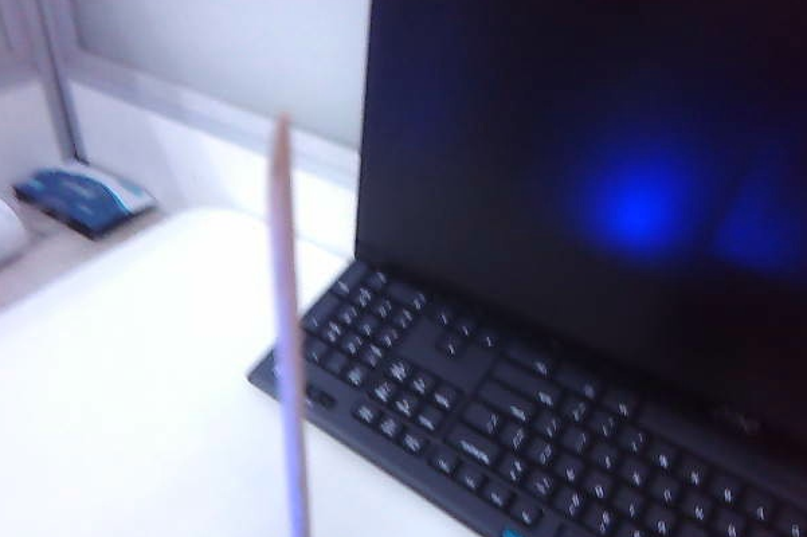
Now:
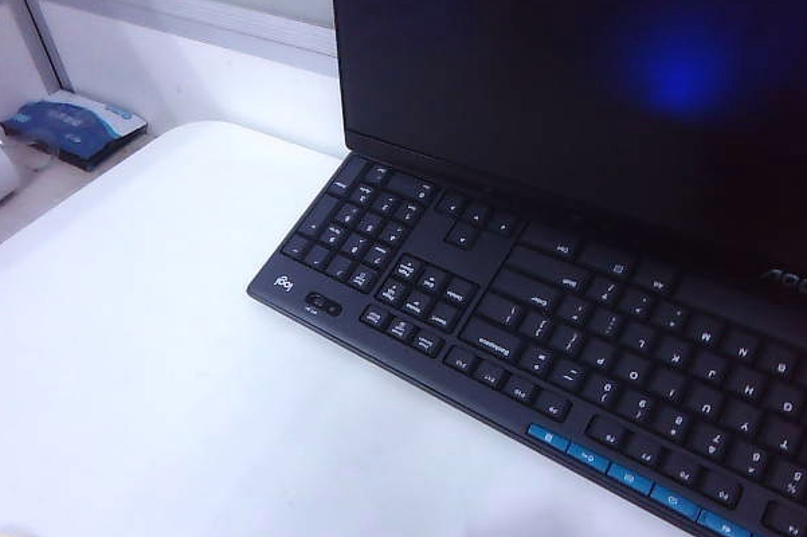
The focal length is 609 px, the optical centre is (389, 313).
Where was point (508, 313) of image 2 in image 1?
[489, 421]
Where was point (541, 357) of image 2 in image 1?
[517, 466]
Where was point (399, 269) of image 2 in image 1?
[392, 370]
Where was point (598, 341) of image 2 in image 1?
[568, 455]
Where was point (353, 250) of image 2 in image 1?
[351, 348]
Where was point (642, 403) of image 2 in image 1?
[606, 517]
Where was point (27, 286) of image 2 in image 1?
[34, 353]
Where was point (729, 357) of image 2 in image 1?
[682, 480]
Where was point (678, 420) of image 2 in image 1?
[637, 536]
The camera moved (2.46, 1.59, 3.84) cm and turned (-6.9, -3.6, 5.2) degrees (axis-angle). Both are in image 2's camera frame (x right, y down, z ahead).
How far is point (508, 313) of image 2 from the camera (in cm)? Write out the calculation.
Same point in image 1: (489, 421)
Lens distortion: small
Corrected for the turn = (489, 421) rotated by (6.9, 3.6, -5.2) degrees = (533, 336)
Parallax in x = 533 - 508 = 25 px
Pixels from centre = 533 - 389 = 144 px
Depth = (focal length * move right - pixels from centre * move ahead) / parallax = (609 * 2.46 - 144 * 3.84) / 25 = (1498.14 - 552.96) / 25 = 945.18 / 25 = 37.8 cm
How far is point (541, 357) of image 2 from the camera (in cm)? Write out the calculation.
Same point in image 1: (517, 466)
Lens distortion: small
Corrected for the turn = (517, 466) rotated by (6.9, 3.6, -5.2) degrees = (564, 378)
Parallax in x = 564 - 541 = 23 px
Pixels from centre = 564 - 389 = 175 px
Depth = (focal length * move right - pixels from centre * move ahead) / parallax = (609 * 2.46 - 175 * 3.84) / 23 = (1498.14 - 672) / 23 = 826.14 / 23 = 35.9 cm
